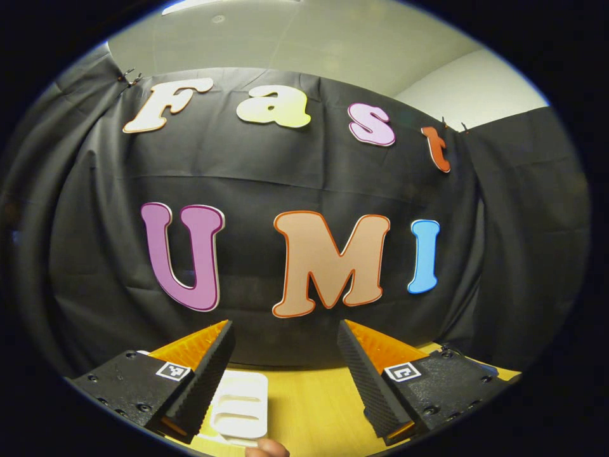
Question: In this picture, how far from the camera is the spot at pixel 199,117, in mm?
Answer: Close to 511 mm.

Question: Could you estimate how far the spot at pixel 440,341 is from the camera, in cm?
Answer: Maybe 63.2 cm.

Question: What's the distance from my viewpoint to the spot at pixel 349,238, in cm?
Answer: Maybe 52.8 cm.

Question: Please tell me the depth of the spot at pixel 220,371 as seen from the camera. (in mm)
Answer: 88 mm or so.

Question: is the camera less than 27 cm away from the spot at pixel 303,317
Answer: No.

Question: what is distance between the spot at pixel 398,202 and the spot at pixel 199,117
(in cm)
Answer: My estimate is 72.3 cm.

